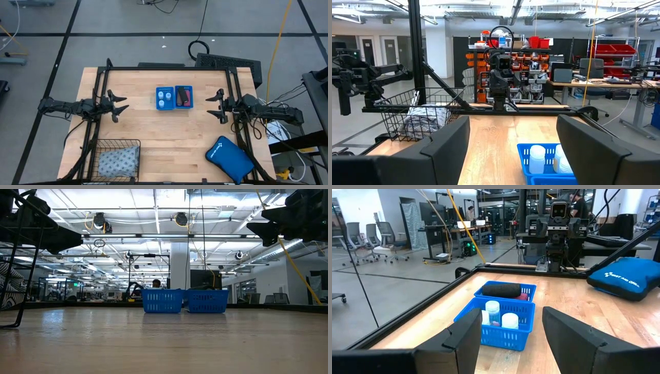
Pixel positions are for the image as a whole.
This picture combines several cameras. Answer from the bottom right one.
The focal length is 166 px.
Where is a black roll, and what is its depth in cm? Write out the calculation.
Position in the image: (500, 289)
Edge pixels: (482, 290), (520, 290)
Size in pixels = 520 - 482 = 38 px
Real size ≈ 10.5 cm
Depth = focal length * real size / size in pixels = 166 * 10.5 / 38 = 45.9 cm
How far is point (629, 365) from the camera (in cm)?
4.5
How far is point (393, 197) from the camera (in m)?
4.798
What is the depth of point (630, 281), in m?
0.492
